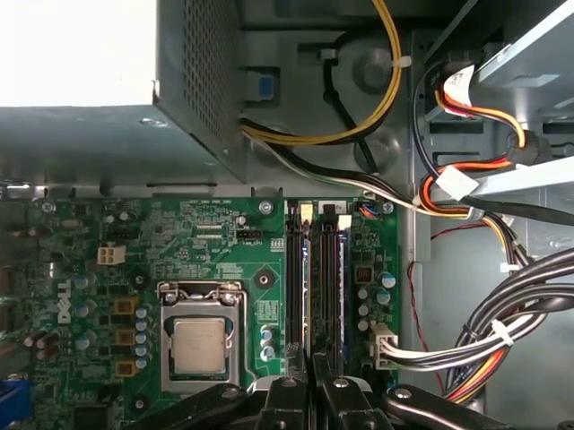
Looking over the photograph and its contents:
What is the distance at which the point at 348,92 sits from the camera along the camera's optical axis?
8.79 inches

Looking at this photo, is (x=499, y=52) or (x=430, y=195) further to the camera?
(x=430, y=195)

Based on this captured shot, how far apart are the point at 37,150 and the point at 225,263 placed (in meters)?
0.116

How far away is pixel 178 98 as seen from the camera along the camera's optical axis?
0.087m

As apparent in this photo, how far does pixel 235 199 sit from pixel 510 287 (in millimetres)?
149

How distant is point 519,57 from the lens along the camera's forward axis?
132 mm

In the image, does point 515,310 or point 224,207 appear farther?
point 224,207

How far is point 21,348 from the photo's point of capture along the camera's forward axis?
0.208 meters

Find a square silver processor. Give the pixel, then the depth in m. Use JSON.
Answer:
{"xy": [198, 346], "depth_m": 0.206}

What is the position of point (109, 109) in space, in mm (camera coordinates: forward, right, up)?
(75, -38, 24)

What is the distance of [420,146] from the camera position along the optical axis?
157mm

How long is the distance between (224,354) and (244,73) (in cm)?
16.7

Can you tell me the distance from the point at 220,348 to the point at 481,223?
178 mm

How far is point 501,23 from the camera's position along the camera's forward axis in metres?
0.138

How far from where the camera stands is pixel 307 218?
19.7cm

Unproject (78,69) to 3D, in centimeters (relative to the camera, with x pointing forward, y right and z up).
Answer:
(7.2, -4.3, 3.1)

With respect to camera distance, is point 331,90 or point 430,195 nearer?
point 430,195

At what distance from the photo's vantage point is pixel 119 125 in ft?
0.290
